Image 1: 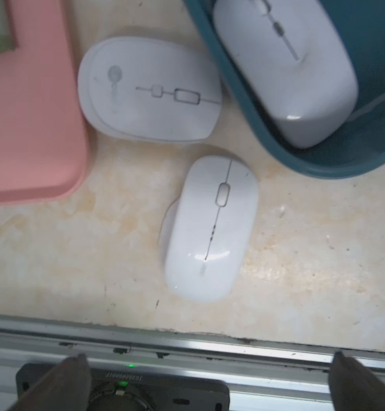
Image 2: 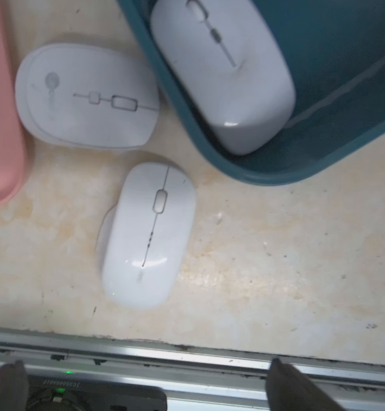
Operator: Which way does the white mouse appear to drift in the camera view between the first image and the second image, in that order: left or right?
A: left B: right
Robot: A
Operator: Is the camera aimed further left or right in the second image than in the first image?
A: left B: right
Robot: B
